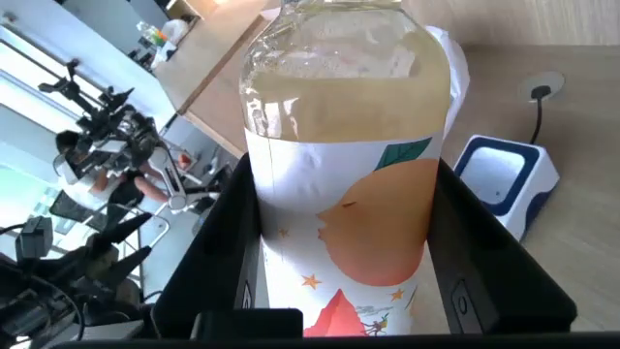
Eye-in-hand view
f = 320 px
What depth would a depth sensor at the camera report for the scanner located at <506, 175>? 36.8 centimetres
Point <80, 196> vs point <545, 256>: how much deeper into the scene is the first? 243.4 centimetres
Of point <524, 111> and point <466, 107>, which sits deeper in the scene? point <466, 107>
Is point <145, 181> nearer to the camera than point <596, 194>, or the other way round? point <596, 194>
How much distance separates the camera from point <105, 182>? 275.8 centimetres
